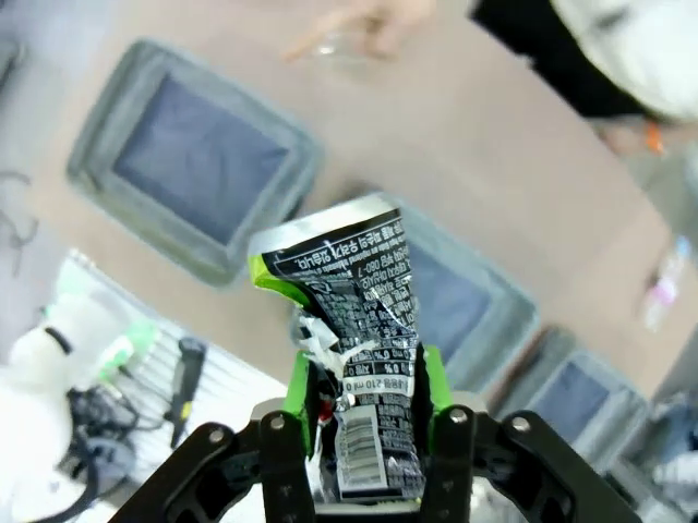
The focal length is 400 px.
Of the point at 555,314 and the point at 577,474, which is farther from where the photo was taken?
the point at 555,314

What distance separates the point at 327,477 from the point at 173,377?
67.1 cm

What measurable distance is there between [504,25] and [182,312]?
682 millimetres

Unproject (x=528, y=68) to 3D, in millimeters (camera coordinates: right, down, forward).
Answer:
(270, -301, 494)

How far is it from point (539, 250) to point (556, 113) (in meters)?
0.212

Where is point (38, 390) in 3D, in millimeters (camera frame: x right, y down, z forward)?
(-389, 152, 380)

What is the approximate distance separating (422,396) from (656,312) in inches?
28.31

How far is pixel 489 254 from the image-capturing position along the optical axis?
0.552 metres

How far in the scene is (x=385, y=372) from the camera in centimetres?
11.2

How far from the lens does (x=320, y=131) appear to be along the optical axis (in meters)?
0.502

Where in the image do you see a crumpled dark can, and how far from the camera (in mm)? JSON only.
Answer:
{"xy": [346, 295], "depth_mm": 107}

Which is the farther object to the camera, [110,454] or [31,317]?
[31,317]

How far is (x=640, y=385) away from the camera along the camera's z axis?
0.634 m

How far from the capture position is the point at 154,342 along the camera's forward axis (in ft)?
2.255

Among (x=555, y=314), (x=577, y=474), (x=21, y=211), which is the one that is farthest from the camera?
(x=21, y=211)

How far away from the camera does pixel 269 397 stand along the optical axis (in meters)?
0.736

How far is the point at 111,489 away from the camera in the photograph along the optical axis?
28.92 inches

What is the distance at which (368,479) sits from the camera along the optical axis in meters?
0.106
